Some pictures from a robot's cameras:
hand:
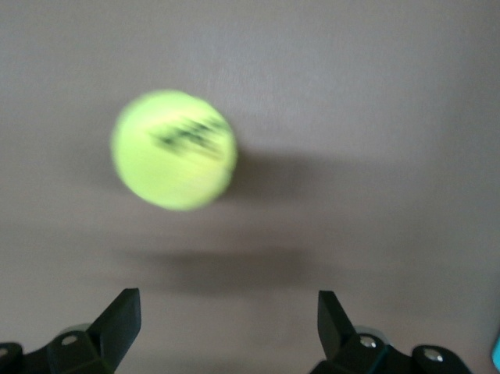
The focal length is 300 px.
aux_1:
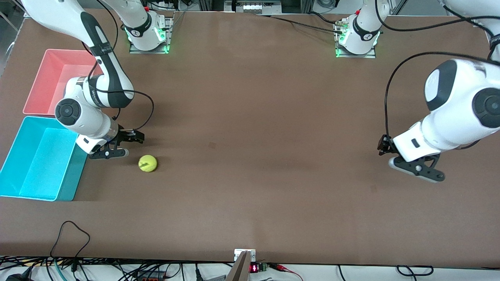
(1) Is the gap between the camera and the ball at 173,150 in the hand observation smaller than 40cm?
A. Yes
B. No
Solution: A
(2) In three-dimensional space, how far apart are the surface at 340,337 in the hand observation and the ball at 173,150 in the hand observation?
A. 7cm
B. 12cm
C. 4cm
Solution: B
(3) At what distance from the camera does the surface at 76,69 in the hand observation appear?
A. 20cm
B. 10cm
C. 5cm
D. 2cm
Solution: A
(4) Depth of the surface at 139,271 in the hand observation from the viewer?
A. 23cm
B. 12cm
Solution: A
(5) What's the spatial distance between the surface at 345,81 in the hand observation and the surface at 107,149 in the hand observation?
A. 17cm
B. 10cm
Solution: A
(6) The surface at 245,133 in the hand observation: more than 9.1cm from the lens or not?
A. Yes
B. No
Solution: A
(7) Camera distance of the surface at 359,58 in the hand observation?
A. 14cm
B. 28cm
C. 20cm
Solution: C
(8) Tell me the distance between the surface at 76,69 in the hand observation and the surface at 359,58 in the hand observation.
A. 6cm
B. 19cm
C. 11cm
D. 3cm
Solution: B
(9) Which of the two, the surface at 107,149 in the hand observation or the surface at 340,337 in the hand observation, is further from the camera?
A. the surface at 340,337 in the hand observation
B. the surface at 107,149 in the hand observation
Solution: B
